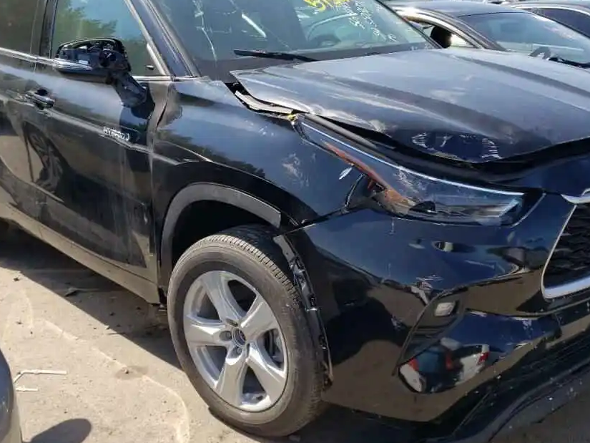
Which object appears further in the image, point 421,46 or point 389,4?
point 389,4

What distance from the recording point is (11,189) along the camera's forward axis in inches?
156

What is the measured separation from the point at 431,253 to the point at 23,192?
2564 millimetres

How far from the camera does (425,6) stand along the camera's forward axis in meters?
6.24

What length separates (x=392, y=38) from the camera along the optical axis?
367 centimetres

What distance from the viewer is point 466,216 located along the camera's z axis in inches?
86.8

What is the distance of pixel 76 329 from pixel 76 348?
0.21 m

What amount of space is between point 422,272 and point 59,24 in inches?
97.5

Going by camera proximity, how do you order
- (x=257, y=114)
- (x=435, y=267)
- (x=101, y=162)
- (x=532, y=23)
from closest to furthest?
(x=435, y=267)
(x=257, y=114)
(x=101, y=162)
(x=532, y=23)

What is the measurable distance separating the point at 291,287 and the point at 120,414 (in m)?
1.17

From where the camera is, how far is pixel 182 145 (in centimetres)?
279

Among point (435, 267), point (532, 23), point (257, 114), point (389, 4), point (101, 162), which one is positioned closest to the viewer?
point (435, 267)

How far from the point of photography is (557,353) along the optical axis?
238 cm

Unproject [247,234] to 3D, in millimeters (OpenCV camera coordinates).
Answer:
(-170, 45, 2580)

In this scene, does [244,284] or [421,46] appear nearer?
[244,284]

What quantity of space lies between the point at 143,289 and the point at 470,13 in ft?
13.9

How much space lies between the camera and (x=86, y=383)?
3346 mm

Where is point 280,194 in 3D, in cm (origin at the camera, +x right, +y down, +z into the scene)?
(-5, -9, 242)

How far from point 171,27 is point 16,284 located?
220 cm

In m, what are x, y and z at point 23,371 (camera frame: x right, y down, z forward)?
(-1.29, 0.71, 3.47)

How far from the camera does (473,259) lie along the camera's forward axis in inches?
84.6

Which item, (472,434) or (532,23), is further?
(532,23)

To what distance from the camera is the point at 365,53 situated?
3395 mm
